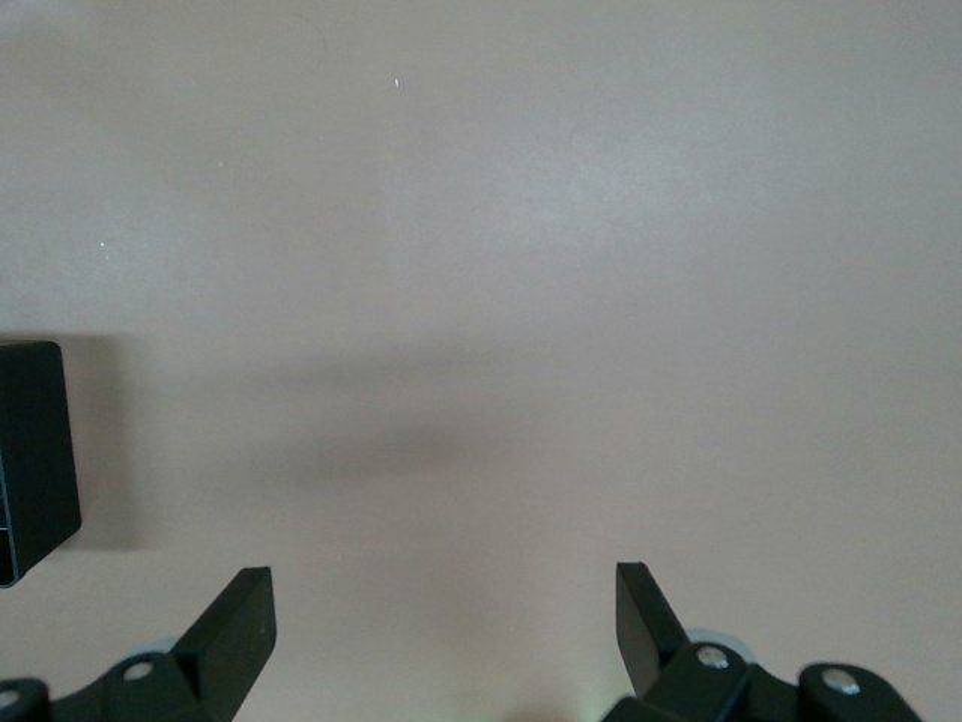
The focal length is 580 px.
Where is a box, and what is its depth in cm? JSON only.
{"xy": [33, 452], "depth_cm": 57.7}
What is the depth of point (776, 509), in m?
0.632
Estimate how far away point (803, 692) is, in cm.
9.8
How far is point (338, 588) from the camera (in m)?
0.671
